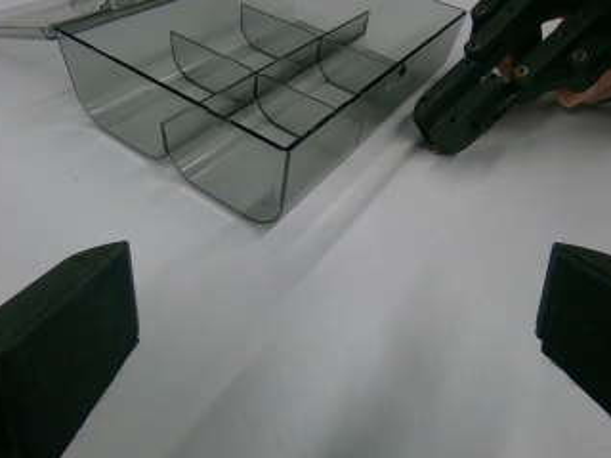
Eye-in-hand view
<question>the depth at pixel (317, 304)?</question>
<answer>about 15 cm</answer>
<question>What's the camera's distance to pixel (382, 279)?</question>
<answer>about 17 cm</answer>
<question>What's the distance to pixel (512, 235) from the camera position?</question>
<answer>about 19 cm</answer>
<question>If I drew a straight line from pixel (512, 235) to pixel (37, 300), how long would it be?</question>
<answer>about 19 cm</answer>
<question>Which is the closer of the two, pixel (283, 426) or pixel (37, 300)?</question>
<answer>pixel (37, 300)</answer>
